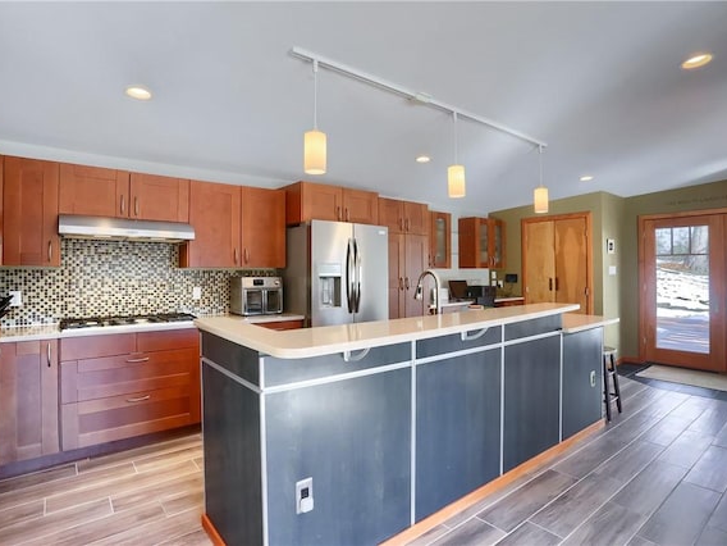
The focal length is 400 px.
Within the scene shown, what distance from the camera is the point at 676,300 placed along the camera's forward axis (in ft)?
17.6

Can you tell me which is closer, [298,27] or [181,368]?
[298,27]

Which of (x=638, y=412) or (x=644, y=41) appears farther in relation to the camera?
(x=638, y=412)

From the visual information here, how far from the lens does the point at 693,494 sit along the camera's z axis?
232 centimetres

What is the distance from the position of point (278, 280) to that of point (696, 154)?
465 cm

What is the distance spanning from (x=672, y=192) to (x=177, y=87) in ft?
19.9

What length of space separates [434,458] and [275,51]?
2.37 m

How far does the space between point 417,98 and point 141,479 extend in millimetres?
3130

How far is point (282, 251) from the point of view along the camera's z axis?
4.08m

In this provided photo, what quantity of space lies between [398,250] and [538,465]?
2.73 meters

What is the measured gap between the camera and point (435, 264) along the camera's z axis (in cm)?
551

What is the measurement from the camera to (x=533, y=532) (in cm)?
200

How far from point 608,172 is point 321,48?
4.00 meters

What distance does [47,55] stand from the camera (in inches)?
85.9

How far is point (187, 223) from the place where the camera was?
3513 mm

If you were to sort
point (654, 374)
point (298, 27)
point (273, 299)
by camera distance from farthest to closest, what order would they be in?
point (654, 374)
point (273, 299)
point (298, 27)

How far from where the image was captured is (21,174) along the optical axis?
2888mm

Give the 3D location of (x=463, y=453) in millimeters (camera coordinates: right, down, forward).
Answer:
(553, 987, 2201)

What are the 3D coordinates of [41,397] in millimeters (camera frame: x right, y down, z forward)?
(-2149, 834, 2754)

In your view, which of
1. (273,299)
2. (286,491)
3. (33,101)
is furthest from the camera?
(273,299)

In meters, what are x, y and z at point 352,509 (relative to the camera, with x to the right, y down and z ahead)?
(-0.05, 1.03, 1.76)

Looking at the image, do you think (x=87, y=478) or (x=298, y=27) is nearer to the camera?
(x=298, y=27)

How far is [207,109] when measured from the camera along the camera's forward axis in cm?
283
